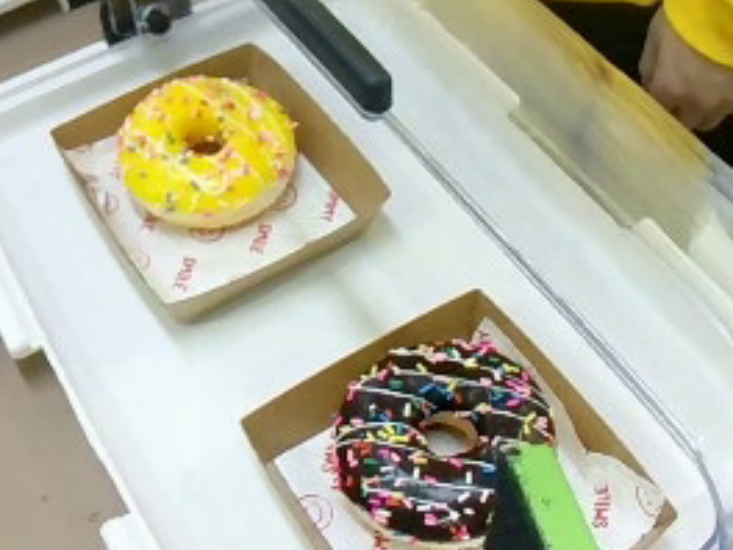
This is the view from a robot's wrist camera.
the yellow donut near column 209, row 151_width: 0.091 metres
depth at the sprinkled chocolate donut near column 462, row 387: 0.410 metres
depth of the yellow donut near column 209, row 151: 0.531 metres
